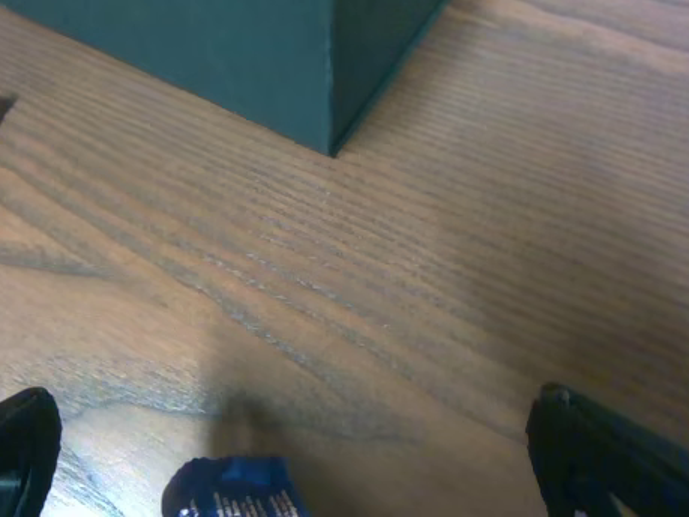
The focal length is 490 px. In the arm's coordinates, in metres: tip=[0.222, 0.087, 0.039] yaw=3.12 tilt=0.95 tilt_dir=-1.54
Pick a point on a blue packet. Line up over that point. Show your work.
Blue packet: at (236, 486)
Going straight down, the gripper lands at: (301, 454)
Gap right in the image ≈ -0.015 m
Gap up in the image ≈ -0.009 m
Image right, in the arm's axes = (cos(yaw), sin(yaw)) = (cos(3.12), sin(3.12)) = (-1.000, 0.022)
Image up, in the arm's axes = (-sin(yaw), cos(yaw)) = (-0.022, -1.000)
Move = gap right · image right + gap up · image up = -0.015 · (-1.000, 0.022) + (-0.009) · (-0.022, -1.000) = (0.015, 0.009) m
New position = tip + move = (0.222, 0.087) + (0.015, 0.009) = (0.237, 0.096) m
Length of the move = √(0.015² + 0.009²) = 0.017 m
Already lined up (within 0.02 m)? 0.017 < 0.02, so yes
